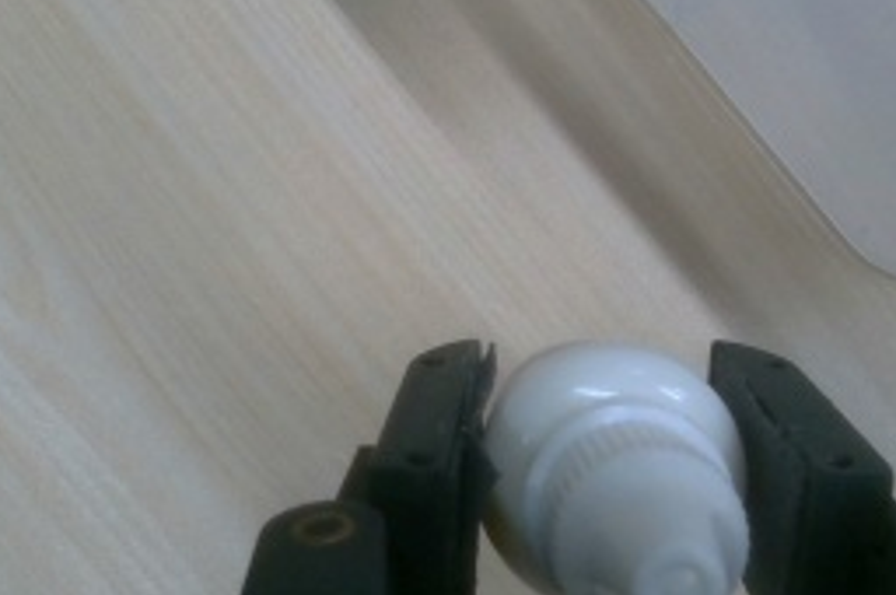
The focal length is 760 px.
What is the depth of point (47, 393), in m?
0.17
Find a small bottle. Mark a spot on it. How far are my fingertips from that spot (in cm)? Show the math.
Where the fingertips would meet: pixel (583, 394), depth ≈ 11.2 cm
Small bottle: pixel (614, 519), depth ≈ 7.1 cm
Ahead = object depth − fingertip depth = 7.1 − 11.2 = -4.1 cm
Right of the fingertips ≈ 0.0 cm
Down from the fingertips ≈ 0.9 cm
Distance = √(ahead² + right² + down²) = √((-4.1)² + 0.0² + 0.9²) = 4.2 cm
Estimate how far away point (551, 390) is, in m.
0.09
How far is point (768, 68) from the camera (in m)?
0.16
